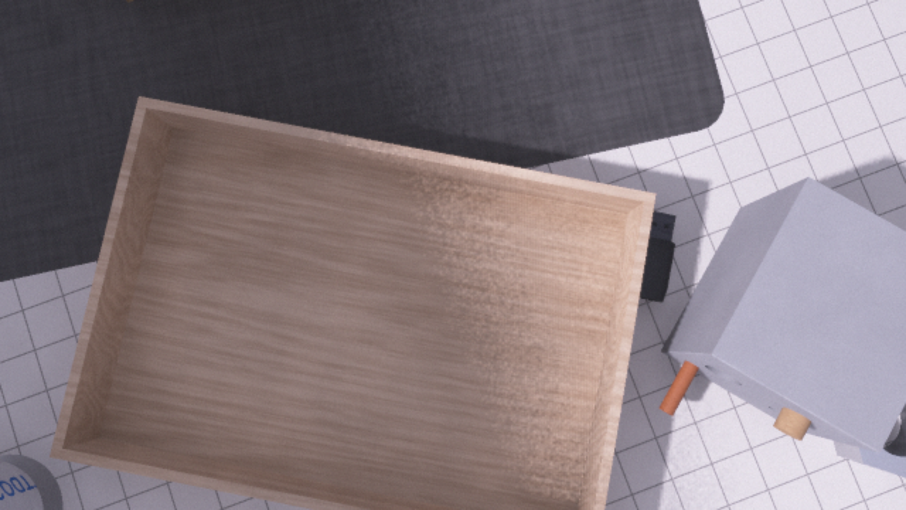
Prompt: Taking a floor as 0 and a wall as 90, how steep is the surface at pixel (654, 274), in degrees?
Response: 0°

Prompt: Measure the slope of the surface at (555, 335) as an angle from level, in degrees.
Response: 0°

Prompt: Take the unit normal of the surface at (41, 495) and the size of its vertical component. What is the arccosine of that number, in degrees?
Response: 89°

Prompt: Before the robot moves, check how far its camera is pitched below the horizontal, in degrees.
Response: 83°

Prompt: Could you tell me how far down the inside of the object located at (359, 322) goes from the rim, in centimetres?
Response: 3 cm

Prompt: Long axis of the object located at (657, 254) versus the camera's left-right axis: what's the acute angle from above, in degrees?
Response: 78°

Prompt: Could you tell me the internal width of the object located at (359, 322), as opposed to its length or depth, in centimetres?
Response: 14 cm

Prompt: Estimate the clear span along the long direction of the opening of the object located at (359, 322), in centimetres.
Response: 20 cm

